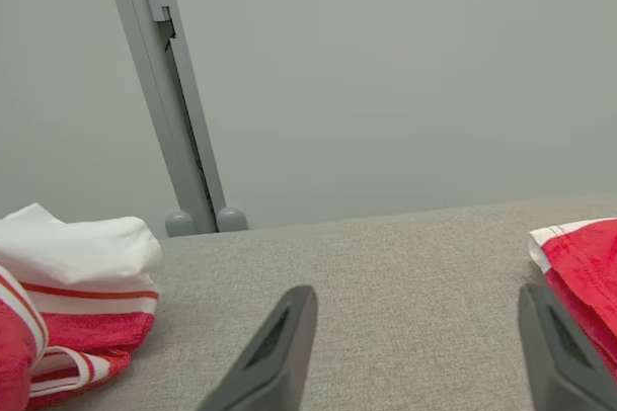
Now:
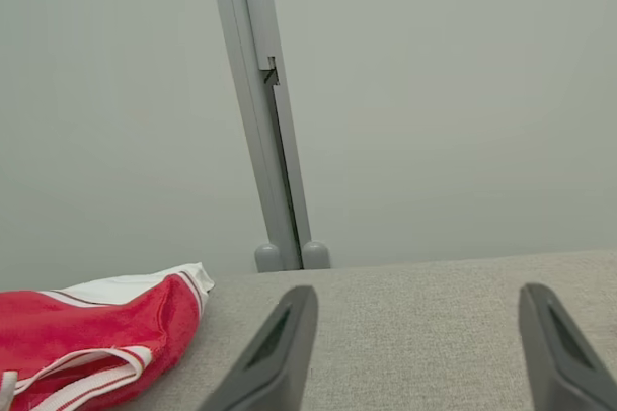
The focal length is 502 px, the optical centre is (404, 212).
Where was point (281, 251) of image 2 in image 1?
[194, 218]
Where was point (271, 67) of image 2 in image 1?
[165, 18]
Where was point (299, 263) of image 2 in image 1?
[213, 227]
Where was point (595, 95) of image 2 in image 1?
[512, 50]
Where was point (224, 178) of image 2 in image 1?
[127, 143]
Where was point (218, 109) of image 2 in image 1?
[114, 68]
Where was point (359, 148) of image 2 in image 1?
[272, 108]
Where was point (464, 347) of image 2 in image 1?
[362, 300]
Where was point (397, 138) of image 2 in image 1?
[313, 96]
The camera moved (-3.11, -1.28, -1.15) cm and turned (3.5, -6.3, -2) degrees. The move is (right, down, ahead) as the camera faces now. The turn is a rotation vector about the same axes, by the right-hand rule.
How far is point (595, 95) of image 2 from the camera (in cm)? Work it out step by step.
Same point in image 1: (512, 50)
Lens distortion: small
Without the rotation = (512, 50) rotated by (-3.5, 6.3, 2) degrees = (574, 84)
Disparity in x = 574 - 595 = -21 px
Pixels from centre = 574 - 404 = 170 px
Depth = (focal length * move right - pixels from centre * move ahead) / disparity = (502 * (-3.11) - 170 * (-1.15)) / (-21) = (-1561.22 - (-195.5)) / (-21) = -1365.72 / (-21) = 65.0 cm
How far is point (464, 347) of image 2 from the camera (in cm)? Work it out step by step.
Same point in image 1: (362, 300)
Lens distortion: small
Without the rotation = (362, 300) rotated by (-3.5, 6.3, 2) degrees = (414, 331)
Disparity in x = 414 - 464 = -50 px
Pixels from centre = 414 - 404 = 10 px
Depth = (focal length * move right - pixels from centre * move ahead) / disparity = (502 * (-3.11) - 10 * (-1.15)) / (-50) = (-1561.22 - (-11.5)) / (-50) = -1549.72 / (-50) = 31.0 cm
